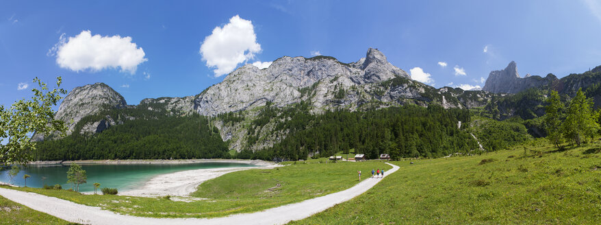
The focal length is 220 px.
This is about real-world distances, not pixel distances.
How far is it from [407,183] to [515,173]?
1234 centimetres

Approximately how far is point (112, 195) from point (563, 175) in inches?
2181

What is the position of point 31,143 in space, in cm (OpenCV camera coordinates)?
(-2164, 245, 1795)

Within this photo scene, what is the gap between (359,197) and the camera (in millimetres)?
28797

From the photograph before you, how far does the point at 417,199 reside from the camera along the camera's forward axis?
2200 centimetres

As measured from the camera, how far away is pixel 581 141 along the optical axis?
47031mm

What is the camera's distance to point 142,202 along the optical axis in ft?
103

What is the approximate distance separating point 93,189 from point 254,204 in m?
81.6

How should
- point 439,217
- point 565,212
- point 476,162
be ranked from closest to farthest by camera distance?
1. point 565,212
2. point 439,217
3. point 476,162

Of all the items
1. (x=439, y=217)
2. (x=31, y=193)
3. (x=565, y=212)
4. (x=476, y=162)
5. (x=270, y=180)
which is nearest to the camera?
(x=565, y=212)

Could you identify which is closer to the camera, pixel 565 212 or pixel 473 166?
pixel 565 212

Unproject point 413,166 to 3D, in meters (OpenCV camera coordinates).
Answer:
(34.02, 16.14, 66.94)

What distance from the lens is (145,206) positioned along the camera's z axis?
28.2 m

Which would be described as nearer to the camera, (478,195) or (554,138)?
(478,195)

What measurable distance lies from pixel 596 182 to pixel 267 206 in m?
27.7

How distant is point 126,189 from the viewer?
253 feet

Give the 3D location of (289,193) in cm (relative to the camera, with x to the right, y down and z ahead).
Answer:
(-218, 1650, 4572)

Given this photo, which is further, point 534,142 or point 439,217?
point 534,142

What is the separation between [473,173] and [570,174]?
11021 mm

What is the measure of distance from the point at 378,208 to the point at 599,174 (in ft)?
50.7

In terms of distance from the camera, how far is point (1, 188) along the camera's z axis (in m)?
31.5

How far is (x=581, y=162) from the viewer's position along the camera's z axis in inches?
867

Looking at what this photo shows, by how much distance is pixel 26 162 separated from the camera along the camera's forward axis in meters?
17.5
